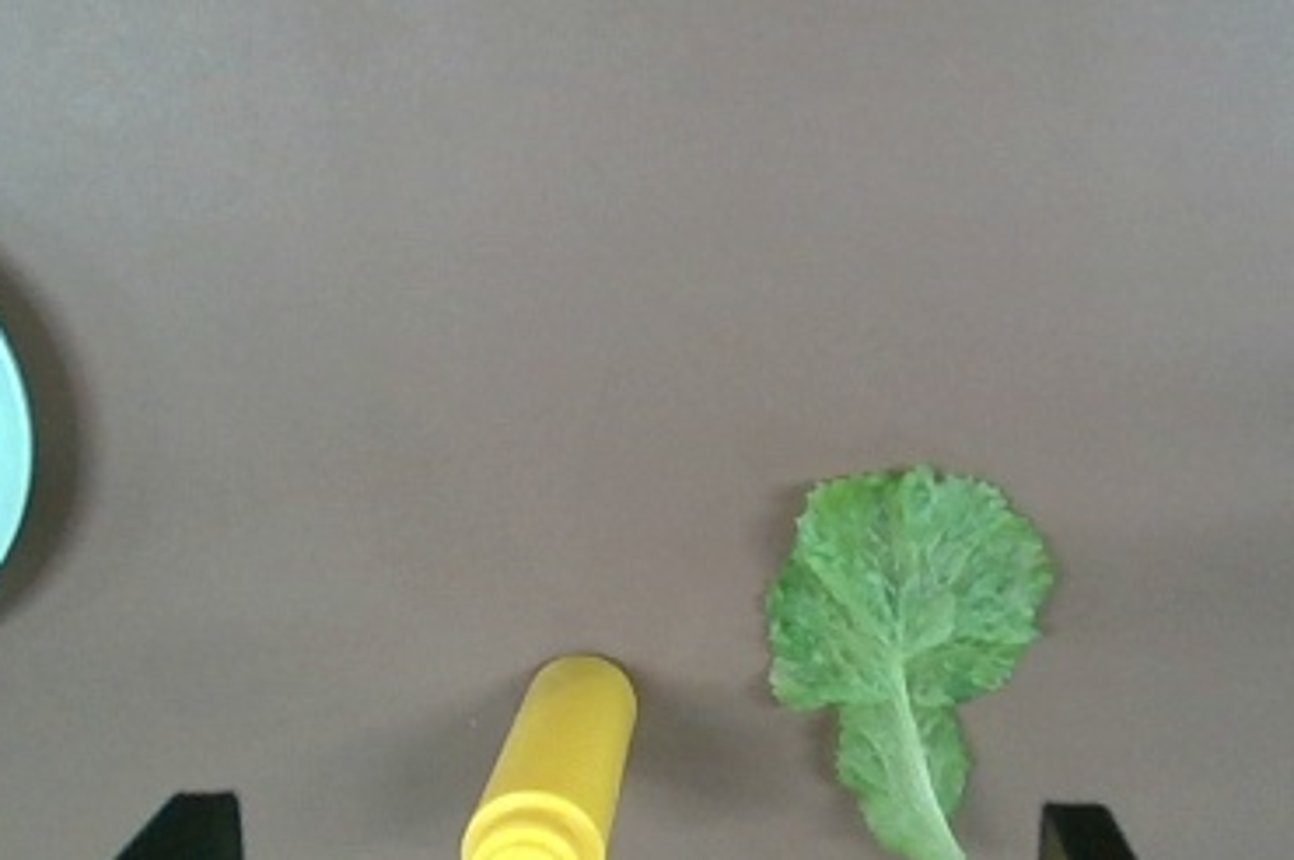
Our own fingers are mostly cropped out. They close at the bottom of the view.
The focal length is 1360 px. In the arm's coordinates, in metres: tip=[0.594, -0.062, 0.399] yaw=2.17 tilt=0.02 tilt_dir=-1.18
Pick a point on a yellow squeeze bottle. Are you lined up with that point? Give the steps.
Yellow squeeze bottle: at (536, 844)
Going straight down, the gripper lands at: (722, 378)
Gap right in the image ≈ -0.058 m
Gap up in the image ≈ -0.130 m
Image right, in the arm's axes = (cos(yaw), sin(yaw)) = (cos(2.17), sin(2.17)) = (-0.564, 0.826)
Image up, in the arm's axes = (-sin(yaw), cos(yaw)) = (-0.826, -0.564)
Move = gap right × image right + gap up × image up = -0.058 × (-0.564, 0.826) + (-0.130) × (-0.826, -0.564) = (0.140, 0.025) m
New position = tip + move = (0.594, -0.062) + (0.140, 0.025) = (0.734, -0.037) m
Distance to move = √(0.140² + 0.025²) = 0.142 m
Lined up (within 0.02 m)? 0.142 ≥ 0.02, so no
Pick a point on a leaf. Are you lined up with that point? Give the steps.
Leaf: at (918, 578)
Going straight down, the gripper lands at: (722, 378)
Gap right in the image ≈ 0.079 m
Gap up in the image ≈ -0.082 m
Image right, in the arm's axes = (cos(yaw), sin(yaw)) = (cos(2.17), sin(2.17)) = (-0.564, 0.826)
Image up, in the arm's axes = (-sin(yaw), cos(yaw)) = (-0.826, -0.564)
Move = gap right × image right + gap up × image up = 0.079 × (-0.564, 0.826) + (-0.082) × (-0.826, -0.564) = (0.023, 0.112) m
New position = tip + move = (0.594, -0.062) + (0.023, 0.112) = (0.617, 0.050) m
Distance to move = √(0.023² + 0.112²) = 0.114 m
Lined up (within 0.02 m)? 0.114 ≥ 0.02, so no
